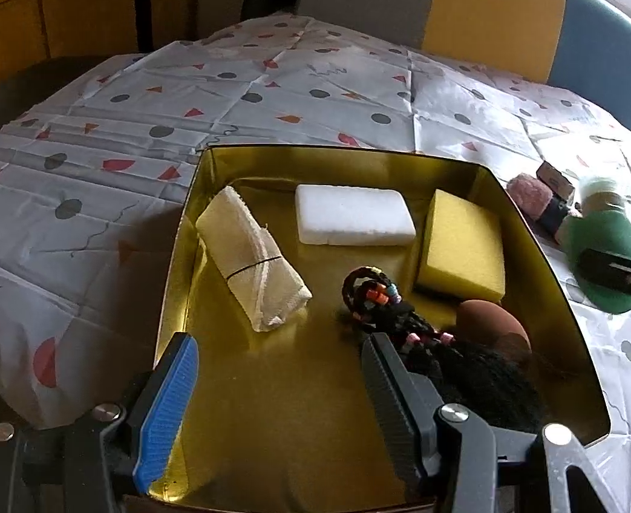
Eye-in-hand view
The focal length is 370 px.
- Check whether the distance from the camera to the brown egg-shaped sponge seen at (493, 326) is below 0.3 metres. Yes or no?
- Yes.
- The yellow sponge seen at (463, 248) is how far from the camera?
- Approx. 28.5 centimetres.
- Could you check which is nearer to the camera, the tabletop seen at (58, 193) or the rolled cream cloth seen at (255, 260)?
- The rolled cream cloth.
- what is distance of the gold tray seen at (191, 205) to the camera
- Approx. 26.7 centimetres.
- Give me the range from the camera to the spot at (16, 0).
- Approx. 47.4 centimetres.
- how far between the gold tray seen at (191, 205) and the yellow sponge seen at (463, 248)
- Approx. 21.6 centimetres.
